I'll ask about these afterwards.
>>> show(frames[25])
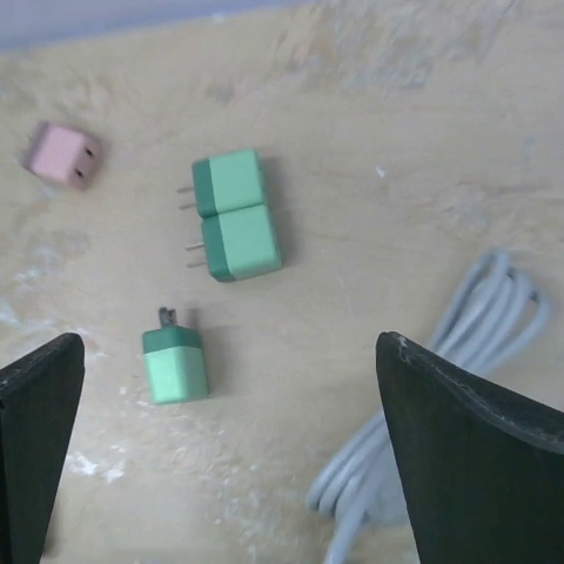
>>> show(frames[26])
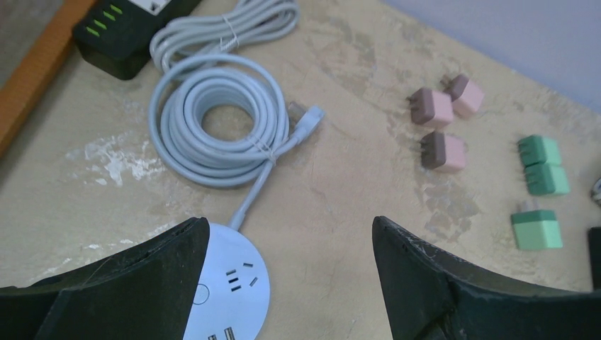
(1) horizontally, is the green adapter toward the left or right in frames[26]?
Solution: Right
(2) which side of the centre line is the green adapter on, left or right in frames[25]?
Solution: Left
